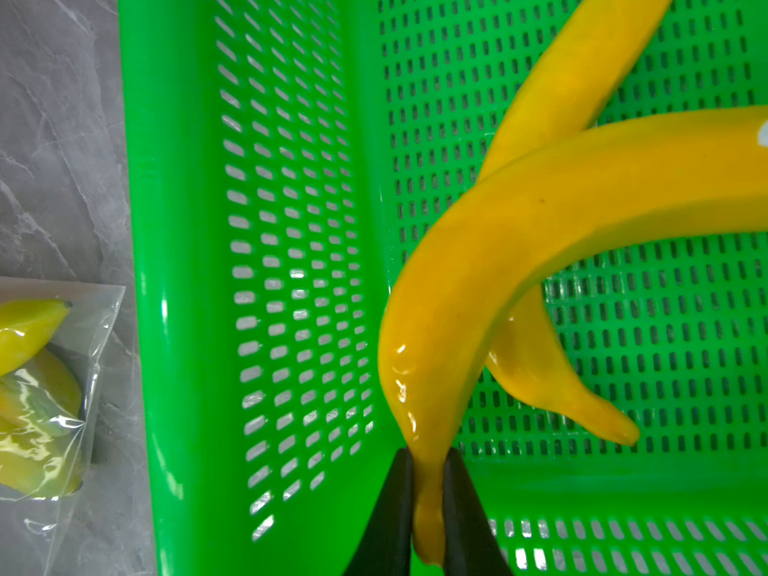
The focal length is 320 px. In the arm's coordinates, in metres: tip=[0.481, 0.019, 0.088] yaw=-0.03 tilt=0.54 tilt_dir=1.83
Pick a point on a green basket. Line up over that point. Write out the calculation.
Green basket: at (315, 116)
Where the gripper would land: (430, 465)
Error right in the picture ≈ -0.059 m
Error up in the picture ≈ 0.120 m
Picture right, in the arm's axes = (cos(yaw), sin(yaw)) = (cos(-0.03), sin(-0.03)) = (1.000, -0.030)
Picture up, in the arm's axes = (-sin(yaw), cos(yaw)) = (0.030, 1.000)
Move = error right × picture right + error up × picture up = -0.059 × (1.000, -0.030) + 0.120 × (0.030, 1.000) = (-0.055, 0.122) m
Target = tip + move = (0.481, 0.019) + (-0.055, 0.122) = (0.426, 0.141) m
Length of the move = √((-0.055)² + 0.122²) = 0.134 m
Lined up to begin with (within 0.02 m)? 0.134 ≥ 0.02, so no
